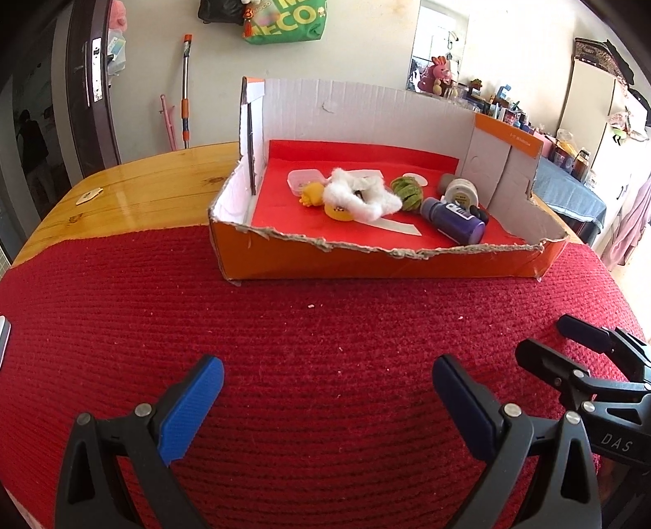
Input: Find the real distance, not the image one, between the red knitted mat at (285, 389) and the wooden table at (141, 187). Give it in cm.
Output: Roughly 32.3 cm.
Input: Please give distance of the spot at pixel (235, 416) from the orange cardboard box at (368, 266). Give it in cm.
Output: Roughly 10.3 cm.
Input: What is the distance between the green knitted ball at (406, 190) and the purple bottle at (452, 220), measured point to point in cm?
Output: Roughly 5.0 cm.
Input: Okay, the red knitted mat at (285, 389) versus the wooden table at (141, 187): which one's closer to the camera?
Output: The red knitted mat.
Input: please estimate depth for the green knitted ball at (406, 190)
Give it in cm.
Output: Roughly 21.0 cm.
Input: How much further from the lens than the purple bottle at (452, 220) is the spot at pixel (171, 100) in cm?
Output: Roughly 67.9 cm.
